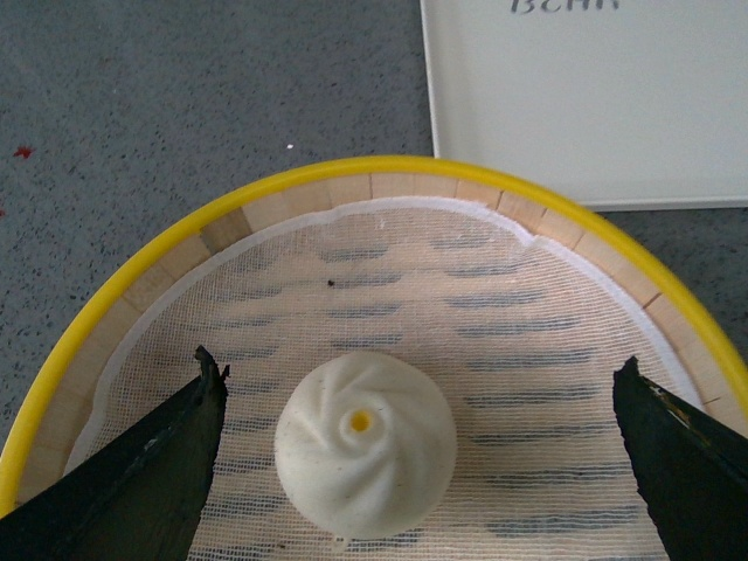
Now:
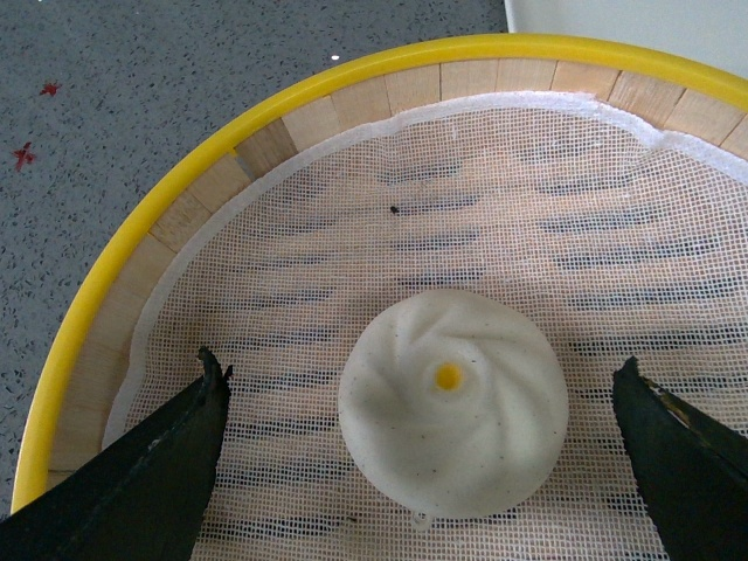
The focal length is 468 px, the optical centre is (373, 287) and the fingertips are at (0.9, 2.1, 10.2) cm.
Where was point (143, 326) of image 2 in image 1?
[106, 376]
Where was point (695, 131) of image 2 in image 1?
[557, 237]
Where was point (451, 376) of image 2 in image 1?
[363, 421]
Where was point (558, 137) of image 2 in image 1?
[462, 232]
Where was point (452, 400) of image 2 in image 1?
[363, 439]
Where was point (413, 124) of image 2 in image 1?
[349, 215]
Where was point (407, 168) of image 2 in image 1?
[343, 249]
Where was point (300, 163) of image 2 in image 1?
[254, 241]
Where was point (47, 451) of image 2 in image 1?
[14, 484]
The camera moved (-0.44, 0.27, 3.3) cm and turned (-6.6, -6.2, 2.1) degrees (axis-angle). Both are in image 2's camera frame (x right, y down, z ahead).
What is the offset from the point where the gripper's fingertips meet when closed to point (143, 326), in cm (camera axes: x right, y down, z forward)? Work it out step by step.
Match in image 1: (106, 376)
Lens distortion: small
With the camera's turn undone = (106, 376) rotated by (6.6, 6.2, -2.1) degrees = (175, 326)
Disparity in x = 175 − 143 = 32 px
Pixels from centre = 175 − 373 = -198 px
Depth = (focal length × move right − pixels from centre × move ahead) / disparity = (468 × (-0.44) − (-198) × 3.3) / 32 = (-205.92 − (-653.4)) / 32 = 447.48 / 32 = 14.0 cm
Right of the camera = (x − centre x) × depth / focal length = (143 − 373) × 14.0 / 468 = -6.9 cm
Down from the camera = (y − centre y) × depth / focal length = (326 − 287) × 14.0 / 468 = 1.2 cm
Offset = (right, down, depth) − fingertips = (-6.9, 1.2, 14.0) − (0.9, 2.1, 10.2) = (-7.8, -0.9, 3.8) cm
Would closing now pinch that exact spot? no
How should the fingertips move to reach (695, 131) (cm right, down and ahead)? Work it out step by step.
Match in image 1: (557, 237)
Lens distortion: small
With the camera's turn undone = (557, 237) rotated by (6.6, 6.2, -2.1) degrees = (620, 169)
Disparity in x = 620 − 695 = -75 px
Pixels from centre = 620 − 373 = 247 px
Depth = (focal length × move right − pixels from centre × move ahead) / disparity = (468 × (-0.44) − 247 × 3.3) / (-75) = (-205.92 − 815.1) / (-75) = -1021.02 / (-75) = 13.6 cm
Right of the camera ≈ 9.5 cm
Down from the camera ≈ -4.6 cm
Offset = (right, down, depth) − fingertips = (9.5, -4.6, 13.6) − (0.9, 2.1, 10.2) = (8.6, -6.7, 3.4) cm
Would closing now pinch that exact spot? no
